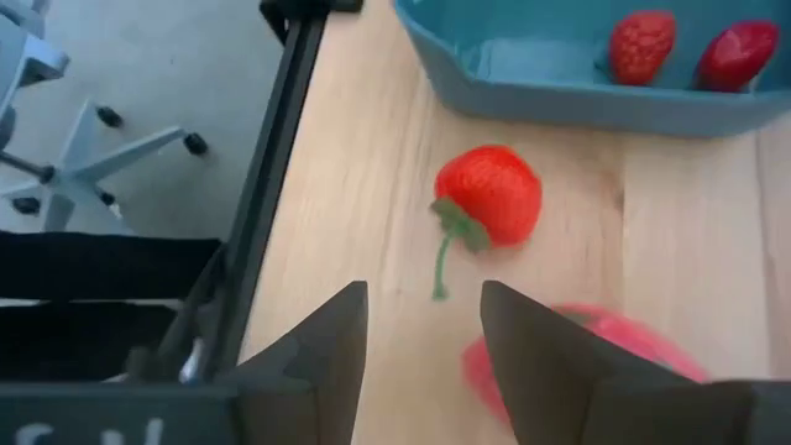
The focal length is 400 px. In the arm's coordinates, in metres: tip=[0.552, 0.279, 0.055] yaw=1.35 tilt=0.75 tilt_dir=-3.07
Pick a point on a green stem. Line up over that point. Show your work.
Green stem: pixel (441, 268)
Going straight down, the gripper lands at: (454, 318)
Offset right in the picture ≈ -0.005 m
Offset up in the picture ≈ 0.020 m
Picture right, in the arm's axes = (cos(yaw), sin(yaw)) = (cos(1.35), sin(1.35)) = (0.219, 0.976)
Picture up, in the arm's axes = (-sin(yaw), cos(yaw)) = (-0.976, 0.219)
Move = offset right × picture right + offset up × picture up = -0.005 × (0.219, 0.976) + 0.020 × (-0.976, 0.219) = (-0.021, 0.000) m
Target = tip + move = (0.552, 0.279) + (-0.021, 0.000) = (0.531, 0.279) m
Length of the move = √((-0.021)² + 0.000²) = 0.021 m
Lined up before moving (within 0.02 m)? 0.021 ≥ 0.02, so no
